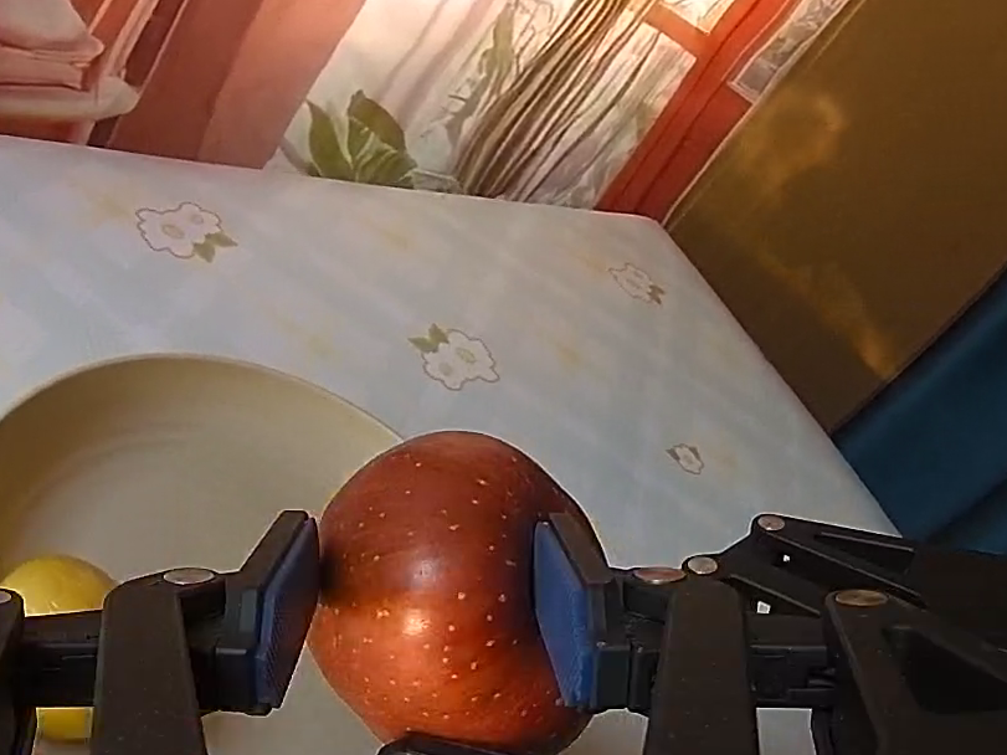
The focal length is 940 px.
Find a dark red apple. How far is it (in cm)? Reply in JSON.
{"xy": [425, 633], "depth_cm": 14.5}
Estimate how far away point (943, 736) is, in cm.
6.3
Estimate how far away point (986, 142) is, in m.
0.719
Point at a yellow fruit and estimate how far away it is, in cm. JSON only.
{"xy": [58, 583], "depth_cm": 20.3}
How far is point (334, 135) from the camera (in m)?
0.612
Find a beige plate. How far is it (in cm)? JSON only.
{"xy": [142, 465], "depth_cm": 28.7}
